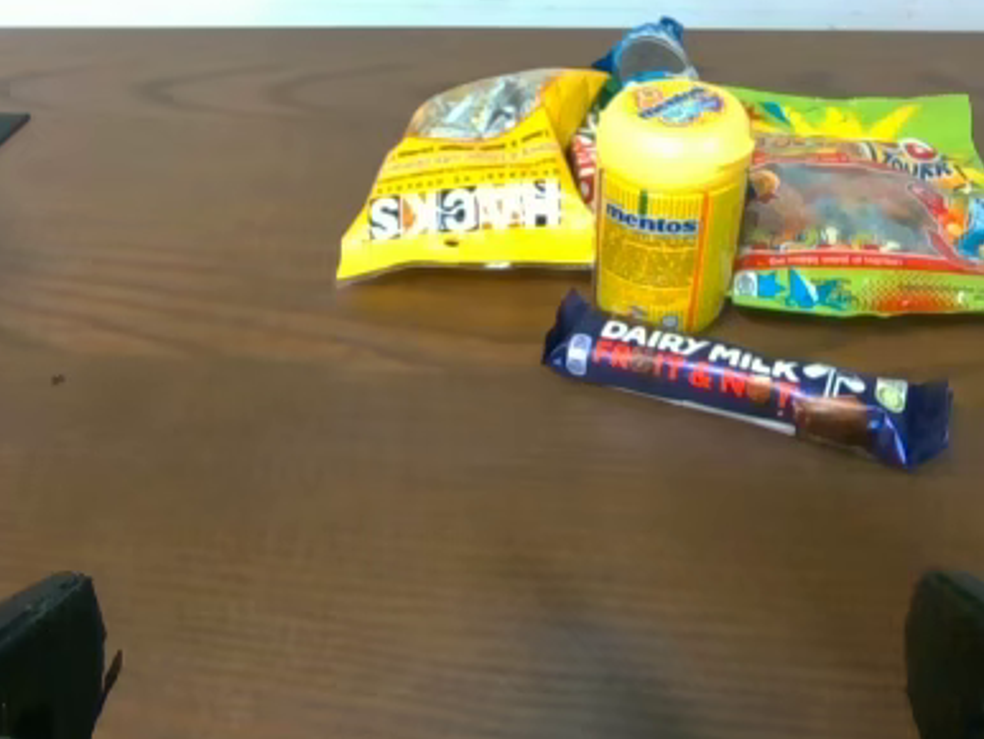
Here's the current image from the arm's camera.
Say the depth of the small yellow packet near x=475, y=205.
Answer: approx. 36.4 cm
How far is the small yellow packet near x=475, y=205 laterally from where the fingertips are?
Answer: 0.9 cm to the left
